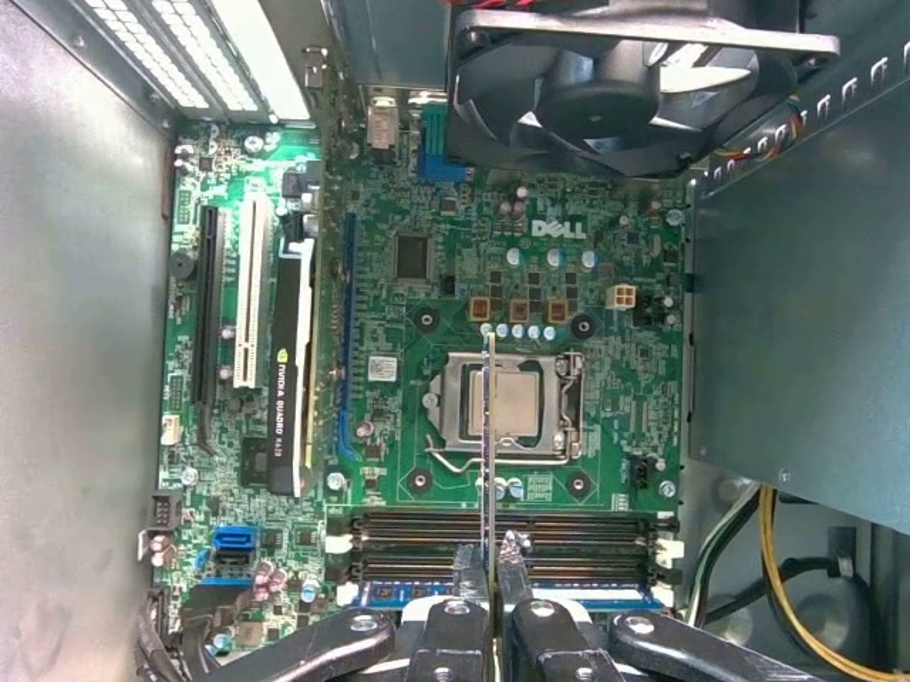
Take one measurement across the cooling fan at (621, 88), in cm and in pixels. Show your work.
True span ≈ 9.4 cm
Edge pixels: (450, 88), (794, 88)
Apparent span = 794 - 450 = 344 px
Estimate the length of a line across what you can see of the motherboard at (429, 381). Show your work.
True span ≈ 24.5 cm
Edge pixels: (163, 376), (683, 387)
Apparent span = √((683 - 163)² + (387 - 376)²) = 520 px
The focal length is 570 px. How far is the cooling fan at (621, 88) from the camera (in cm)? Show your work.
Distance from the camera = focal length · true span / apparent span = 570 · 9.4 / 344 = 15.6 cm
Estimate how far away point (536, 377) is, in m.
0.262
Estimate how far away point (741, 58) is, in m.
0.140
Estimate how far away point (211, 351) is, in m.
0.248
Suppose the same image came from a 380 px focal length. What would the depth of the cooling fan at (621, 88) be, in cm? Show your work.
Distance from the camera = focal length · true span / apparent span = 380 · 9.4 / 344 = 10.4 cm
